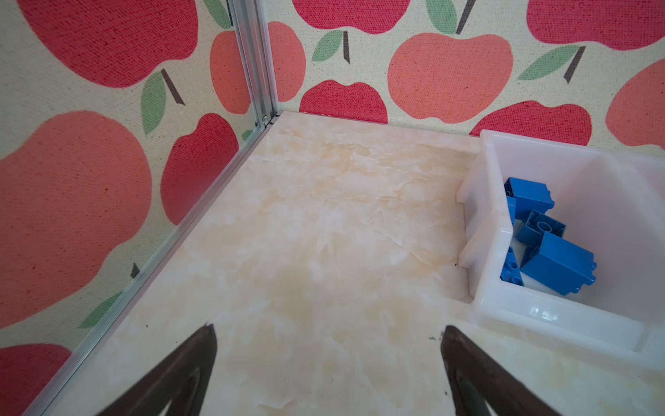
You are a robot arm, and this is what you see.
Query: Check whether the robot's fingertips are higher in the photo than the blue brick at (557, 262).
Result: no
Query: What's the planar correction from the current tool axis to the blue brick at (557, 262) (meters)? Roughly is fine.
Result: right: 0.21 / down: 0.05
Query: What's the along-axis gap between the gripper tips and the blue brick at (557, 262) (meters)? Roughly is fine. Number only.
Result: 0.10
